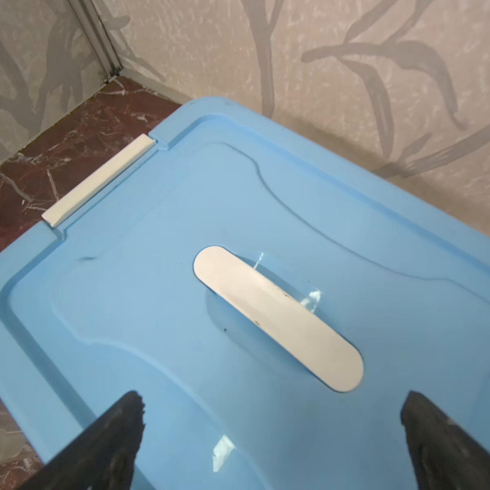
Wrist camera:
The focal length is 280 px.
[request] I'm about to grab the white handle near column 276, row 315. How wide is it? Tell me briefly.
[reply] The white handle near column 276, row 315 has a width of 2.4 centimeters.
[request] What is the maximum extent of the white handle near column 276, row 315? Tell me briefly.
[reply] Measured end to end, the white handle near column 276, row 315 is approximately 11.6 centimeters.
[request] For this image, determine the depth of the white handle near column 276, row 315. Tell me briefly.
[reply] The camera is separated from the white handle near column 276, row 315 by 15.7 centimeters.
